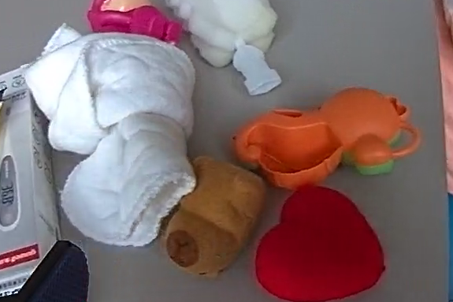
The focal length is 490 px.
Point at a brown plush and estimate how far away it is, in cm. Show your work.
Pixel: (214, 230)
Edge pixels: (190, 273), (236, 166)
Size in pixels = √((236 − 190)² + (273 − 166)²) = 116 px
Real size ≈ 4.3 cm
Depth = focal length × real size ÷ size in pixels = 490 × 4.3 ÷ 116 = 18.2 cm
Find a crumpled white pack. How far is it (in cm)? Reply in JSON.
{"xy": [222, 13], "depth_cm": 27.7}
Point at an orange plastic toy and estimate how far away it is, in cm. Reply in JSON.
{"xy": [324, 136], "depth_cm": 20.9}
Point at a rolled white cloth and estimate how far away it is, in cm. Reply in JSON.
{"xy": [120, 128], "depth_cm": 18.9}
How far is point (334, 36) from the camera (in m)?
0.30
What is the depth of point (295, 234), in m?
0.17
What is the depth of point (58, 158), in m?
0.23
